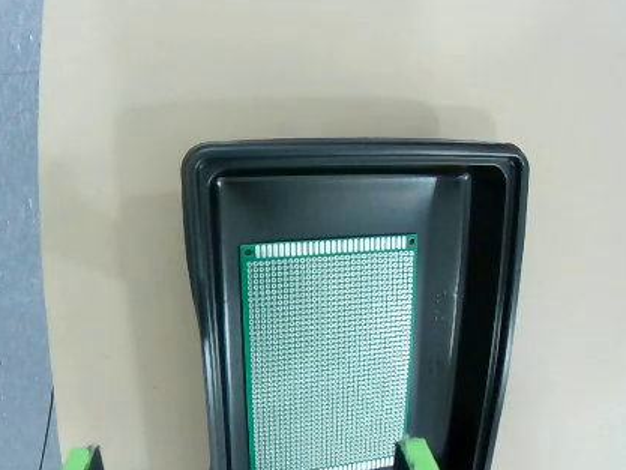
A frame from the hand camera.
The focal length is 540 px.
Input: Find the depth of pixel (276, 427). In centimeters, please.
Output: About 23.8 centimeters.
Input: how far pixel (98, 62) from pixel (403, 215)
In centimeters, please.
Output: About 14.3 centimeters.
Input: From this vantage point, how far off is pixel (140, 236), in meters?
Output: About 0.210 meters.
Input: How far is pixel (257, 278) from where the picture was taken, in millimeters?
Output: About 223 millimeters.
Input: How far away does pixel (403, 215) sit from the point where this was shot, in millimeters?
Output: About 237 millimeters.
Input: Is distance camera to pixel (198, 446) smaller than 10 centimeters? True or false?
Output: False.
